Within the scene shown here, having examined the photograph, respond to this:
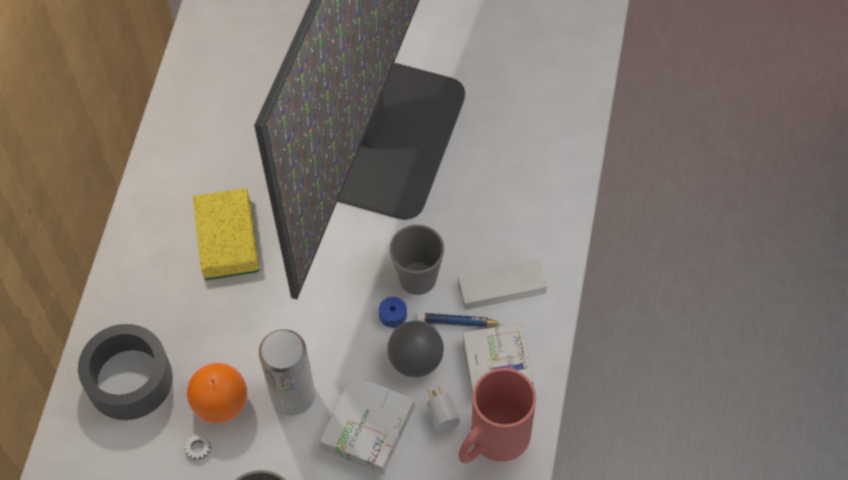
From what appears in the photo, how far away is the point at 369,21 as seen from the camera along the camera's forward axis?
1.643 metres

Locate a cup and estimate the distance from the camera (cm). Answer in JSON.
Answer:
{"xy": [417, 257], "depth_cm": 180.1}

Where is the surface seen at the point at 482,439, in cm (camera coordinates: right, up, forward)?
(6.6, -22.4, 165.2)

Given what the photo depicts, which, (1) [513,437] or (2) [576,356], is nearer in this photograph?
(1) [513,437]

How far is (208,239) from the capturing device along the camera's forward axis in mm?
1797

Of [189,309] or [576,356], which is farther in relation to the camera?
[576,356]

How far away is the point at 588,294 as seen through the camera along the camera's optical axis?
250.4 centimetres

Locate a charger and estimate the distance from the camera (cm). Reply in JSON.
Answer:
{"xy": [442, 411], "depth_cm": 168.2}

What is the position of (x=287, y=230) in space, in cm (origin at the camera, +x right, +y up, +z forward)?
(-14.4, 1.0, 154.9)

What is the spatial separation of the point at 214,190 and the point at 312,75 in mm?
434

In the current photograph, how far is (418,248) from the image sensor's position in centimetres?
178.5

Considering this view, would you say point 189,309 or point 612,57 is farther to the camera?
point 612,57

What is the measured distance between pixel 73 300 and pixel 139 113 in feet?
1.196

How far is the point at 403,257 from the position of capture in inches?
70.35

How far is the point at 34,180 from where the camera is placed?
6.829 ft

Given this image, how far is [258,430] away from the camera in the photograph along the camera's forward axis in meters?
1.713

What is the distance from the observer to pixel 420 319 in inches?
69.49

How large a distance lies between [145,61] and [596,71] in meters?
0.892

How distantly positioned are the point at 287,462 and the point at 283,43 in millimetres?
590
